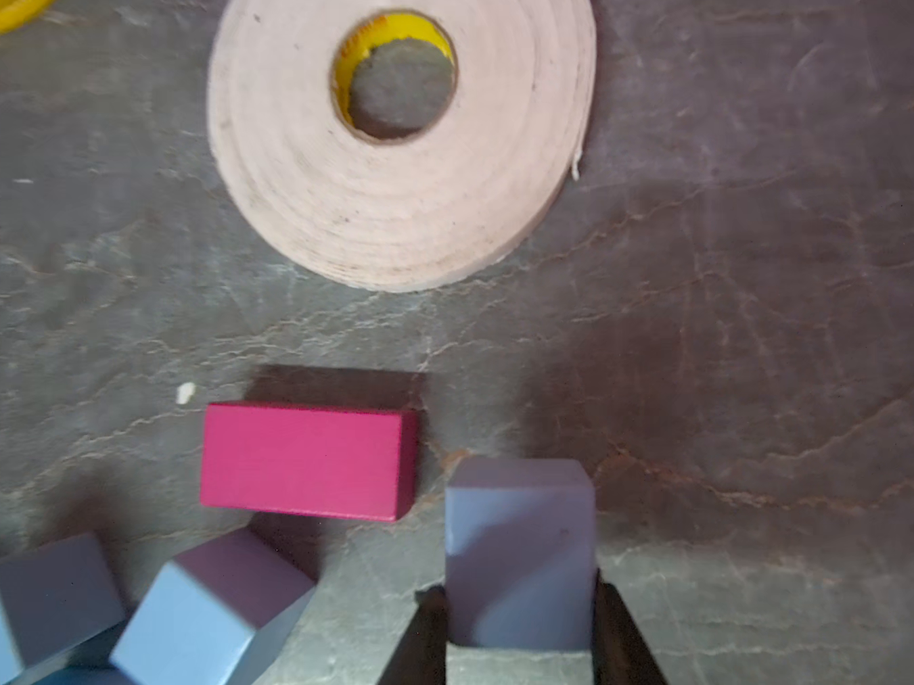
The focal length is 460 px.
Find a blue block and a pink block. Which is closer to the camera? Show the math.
Blue block: at (519, 517), depth ~ 9.0 cm
Pink block: at (306, 460), depth ~ 13.0 cm
Depths: 9.0 < 13.0
Closer: blue block
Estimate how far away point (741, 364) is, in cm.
13.4
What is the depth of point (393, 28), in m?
0.148
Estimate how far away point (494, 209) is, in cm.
13.5
